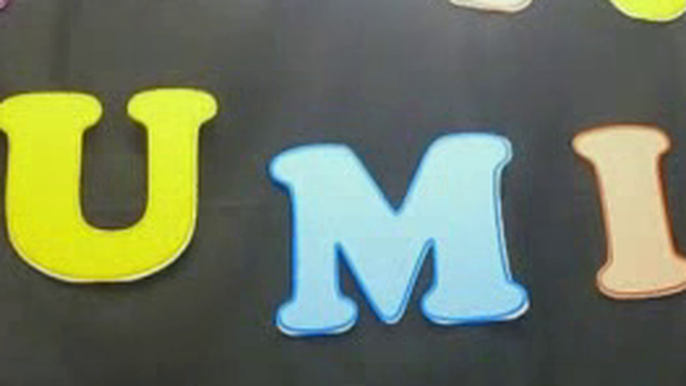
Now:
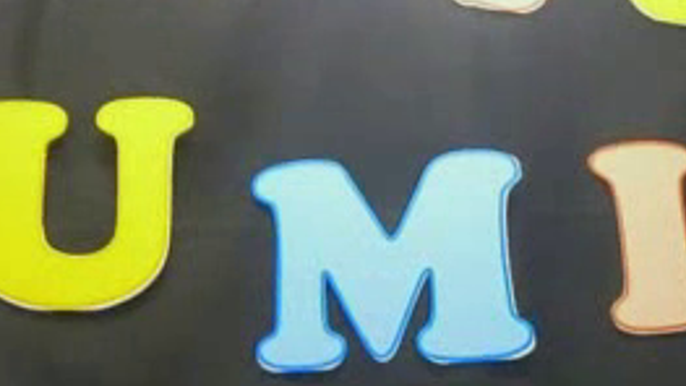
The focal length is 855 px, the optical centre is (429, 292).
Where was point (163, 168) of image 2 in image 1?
[189, 152]
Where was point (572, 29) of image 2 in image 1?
[557, 25]
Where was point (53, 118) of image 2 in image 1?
[87, 108]
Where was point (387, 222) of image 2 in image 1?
[393, 199]
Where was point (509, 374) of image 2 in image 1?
[506, 334]
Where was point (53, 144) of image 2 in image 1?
[88, 131]
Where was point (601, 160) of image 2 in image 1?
[584, 142]
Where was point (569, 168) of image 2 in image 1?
[556, 149]
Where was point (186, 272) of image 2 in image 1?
[211, 245]
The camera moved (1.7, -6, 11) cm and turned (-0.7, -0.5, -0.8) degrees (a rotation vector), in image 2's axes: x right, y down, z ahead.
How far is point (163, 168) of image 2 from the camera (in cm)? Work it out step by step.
In image 1: (189, 152)
Lens distortion: too large to triangulate
Depth: about 106.4 cm
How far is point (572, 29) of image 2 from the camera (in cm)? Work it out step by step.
In image 1: (557, 25)
Lens distortion: too large to triangulate
Depth: about 116.6 cm
